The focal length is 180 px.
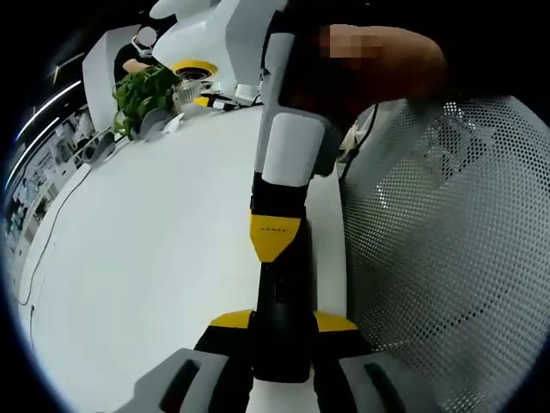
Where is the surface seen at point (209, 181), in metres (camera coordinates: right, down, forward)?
(-0.100, -0.052, 0.223)

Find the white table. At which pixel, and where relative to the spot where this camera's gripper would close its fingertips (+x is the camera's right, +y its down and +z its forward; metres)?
(155, 258), offset (-0.129, -0.013, 0.023)

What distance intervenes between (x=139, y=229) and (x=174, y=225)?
5.7 cm

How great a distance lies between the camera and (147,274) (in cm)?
13.5

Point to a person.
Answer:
[137,52]

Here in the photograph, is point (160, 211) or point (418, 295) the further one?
point (160, 211)

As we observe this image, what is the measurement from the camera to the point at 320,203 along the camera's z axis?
0.637 feet

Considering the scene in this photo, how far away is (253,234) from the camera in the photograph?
10.8cm

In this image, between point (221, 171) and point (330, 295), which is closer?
point (330, 295)

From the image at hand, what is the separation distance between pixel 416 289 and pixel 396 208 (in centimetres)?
6.2

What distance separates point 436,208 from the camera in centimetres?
8.2

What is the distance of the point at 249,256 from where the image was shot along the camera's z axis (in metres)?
0.152

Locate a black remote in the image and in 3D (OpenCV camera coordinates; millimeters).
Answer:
(279, 297), at (-3, 49, 111)

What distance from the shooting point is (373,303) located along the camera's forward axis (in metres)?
0.112

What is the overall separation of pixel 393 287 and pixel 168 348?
175 millimetres

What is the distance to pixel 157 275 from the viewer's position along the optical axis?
0.136 meters

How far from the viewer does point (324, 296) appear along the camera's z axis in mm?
129

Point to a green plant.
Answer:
(143, 95)

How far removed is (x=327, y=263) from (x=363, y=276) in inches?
1.29

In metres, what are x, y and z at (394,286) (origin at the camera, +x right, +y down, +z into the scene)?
(0.074, 0.044, 0.100)

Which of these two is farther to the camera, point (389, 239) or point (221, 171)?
point (221, 171)
